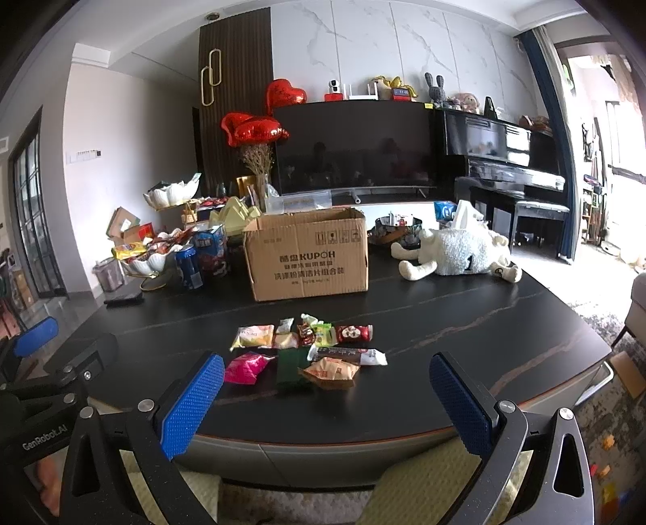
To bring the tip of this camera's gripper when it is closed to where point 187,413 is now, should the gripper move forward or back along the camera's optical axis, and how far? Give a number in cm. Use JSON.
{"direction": "back", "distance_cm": 5.8}

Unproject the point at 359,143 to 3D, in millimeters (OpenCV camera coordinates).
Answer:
(246, -1009, 1659)

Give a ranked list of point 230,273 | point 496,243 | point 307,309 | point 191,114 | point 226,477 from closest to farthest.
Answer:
point 226,477
point 307,309
point 496,243
point 230,273
point 191,114

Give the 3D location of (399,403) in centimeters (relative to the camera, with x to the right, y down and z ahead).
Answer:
(8.8, 15.1, 26.4)

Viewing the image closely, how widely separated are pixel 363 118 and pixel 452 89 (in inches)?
36.24

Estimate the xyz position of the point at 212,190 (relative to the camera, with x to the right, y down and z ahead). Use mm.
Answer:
(-976, -750, 1869)

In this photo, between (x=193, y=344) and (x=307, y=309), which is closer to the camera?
(x=193, y=344)

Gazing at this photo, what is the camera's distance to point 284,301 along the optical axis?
0.500 meters

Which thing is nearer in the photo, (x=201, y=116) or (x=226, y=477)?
(x=226, y=477)

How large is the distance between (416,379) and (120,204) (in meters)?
2.960

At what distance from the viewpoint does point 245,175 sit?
1801 mm

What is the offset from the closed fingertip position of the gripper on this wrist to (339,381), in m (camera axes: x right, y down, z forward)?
(0.013, 0.081, 0.135)

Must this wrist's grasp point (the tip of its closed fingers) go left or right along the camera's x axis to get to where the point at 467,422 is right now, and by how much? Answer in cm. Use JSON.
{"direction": "right", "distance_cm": 4.9}

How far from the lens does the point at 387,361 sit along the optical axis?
1.085 feet

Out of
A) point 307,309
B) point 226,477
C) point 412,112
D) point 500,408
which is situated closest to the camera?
point 500,408

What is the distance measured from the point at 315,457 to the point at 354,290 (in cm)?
32.9

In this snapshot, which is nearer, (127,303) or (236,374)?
(236,374)

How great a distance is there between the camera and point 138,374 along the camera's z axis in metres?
0.309

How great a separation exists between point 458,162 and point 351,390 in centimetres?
168.3

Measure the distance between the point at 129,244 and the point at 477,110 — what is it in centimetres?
239.6

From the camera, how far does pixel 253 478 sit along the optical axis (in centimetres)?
27.5

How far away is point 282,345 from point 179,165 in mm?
3759

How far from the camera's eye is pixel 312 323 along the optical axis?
0.412 metres

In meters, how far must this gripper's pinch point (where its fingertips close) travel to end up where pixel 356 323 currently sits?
0.296

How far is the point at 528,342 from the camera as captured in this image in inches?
11.96

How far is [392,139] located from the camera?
163.8 centimetres

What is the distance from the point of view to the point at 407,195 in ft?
5.830
